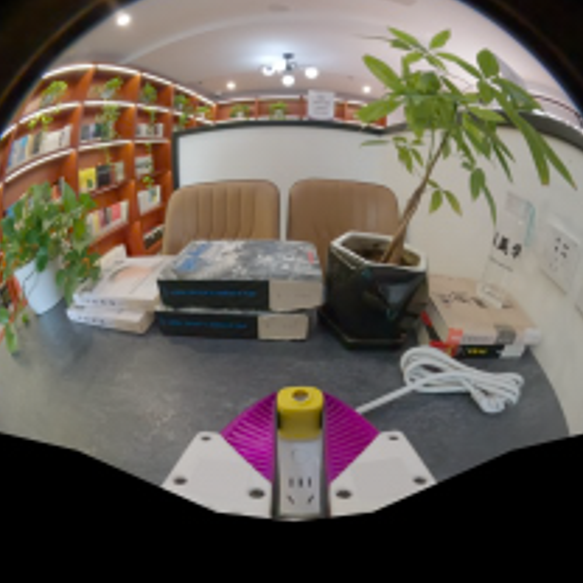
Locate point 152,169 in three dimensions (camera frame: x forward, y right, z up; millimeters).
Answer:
(2375, -1705, 1512)

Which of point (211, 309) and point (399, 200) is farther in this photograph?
point (399, 200)

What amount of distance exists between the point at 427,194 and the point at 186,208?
2.689 ft

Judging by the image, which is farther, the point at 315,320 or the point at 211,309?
the point at 315,320

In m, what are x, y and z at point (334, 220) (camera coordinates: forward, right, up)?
(0.803, 0.147, 0.244)

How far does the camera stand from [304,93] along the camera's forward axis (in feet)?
10.73

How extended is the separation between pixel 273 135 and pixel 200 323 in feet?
3.89

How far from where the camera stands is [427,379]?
8.42 inches

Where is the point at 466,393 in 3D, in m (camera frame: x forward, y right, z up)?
(0.219, 0.212, -0.122)

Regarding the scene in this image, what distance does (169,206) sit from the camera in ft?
2.46

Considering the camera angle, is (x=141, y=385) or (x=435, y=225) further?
(x=435, y=225)

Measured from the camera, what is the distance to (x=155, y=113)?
1.96 m

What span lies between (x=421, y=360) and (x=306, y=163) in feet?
3.98

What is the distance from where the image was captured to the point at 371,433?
0.10 m

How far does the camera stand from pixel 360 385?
246 millimetres

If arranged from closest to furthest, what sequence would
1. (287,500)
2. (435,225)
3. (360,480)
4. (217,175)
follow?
(360,480), (287,500), (435,225), (217,175)

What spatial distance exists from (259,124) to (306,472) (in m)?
1.39

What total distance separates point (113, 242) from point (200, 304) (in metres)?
2.48

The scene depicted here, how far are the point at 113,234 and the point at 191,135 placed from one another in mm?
1565

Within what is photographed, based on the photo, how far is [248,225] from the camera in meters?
0.77

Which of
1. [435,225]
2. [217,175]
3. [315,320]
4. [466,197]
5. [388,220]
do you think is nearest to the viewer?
[315,320]

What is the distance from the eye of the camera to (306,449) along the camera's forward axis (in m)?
0.16

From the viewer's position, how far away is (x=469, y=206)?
0.49m
